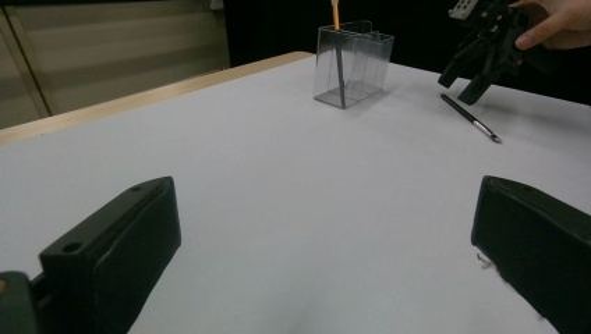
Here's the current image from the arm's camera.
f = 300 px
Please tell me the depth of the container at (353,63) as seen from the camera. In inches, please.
Approx. 16in.
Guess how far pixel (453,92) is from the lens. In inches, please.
Approx. 20in.
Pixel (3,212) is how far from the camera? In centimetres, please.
Approx. 23cm.
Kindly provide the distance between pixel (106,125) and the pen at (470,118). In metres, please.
Approx. 0.47m.
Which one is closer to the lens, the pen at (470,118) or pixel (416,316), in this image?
Pixel (416,316).
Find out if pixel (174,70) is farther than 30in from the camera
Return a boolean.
True
